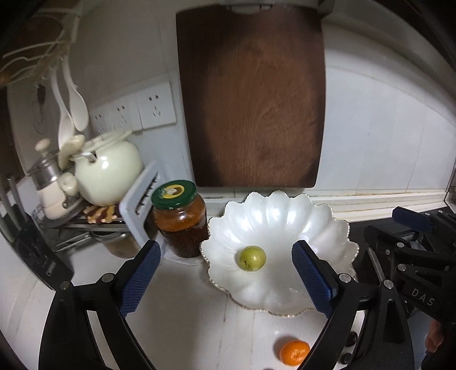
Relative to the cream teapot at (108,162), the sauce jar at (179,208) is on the right in the image.
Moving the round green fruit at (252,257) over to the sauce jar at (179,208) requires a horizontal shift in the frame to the left.
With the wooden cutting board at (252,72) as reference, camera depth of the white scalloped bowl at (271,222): farther.
